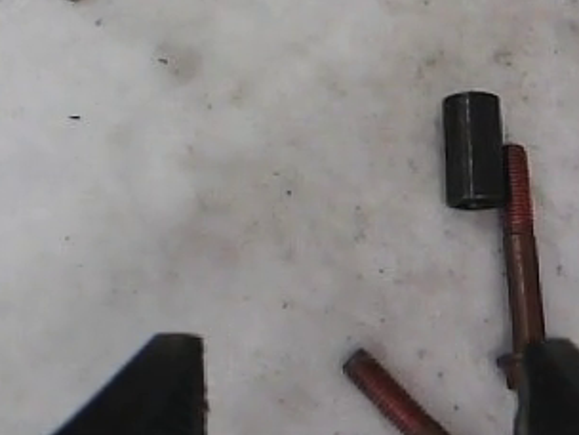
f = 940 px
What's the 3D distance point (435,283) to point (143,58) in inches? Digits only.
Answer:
4.3
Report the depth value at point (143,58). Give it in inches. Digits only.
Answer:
11.2
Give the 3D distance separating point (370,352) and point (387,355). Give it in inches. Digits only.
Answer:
0.2
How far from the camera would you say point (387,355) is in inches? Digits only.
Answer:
10.7
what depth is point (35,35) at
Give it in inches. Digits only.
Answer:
11.1
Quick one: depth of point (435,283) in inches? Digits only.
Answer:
11.0
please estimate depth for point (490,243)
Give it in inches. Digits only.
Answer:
11.2
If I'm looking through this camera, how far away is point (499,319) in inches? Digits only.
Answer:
11.0
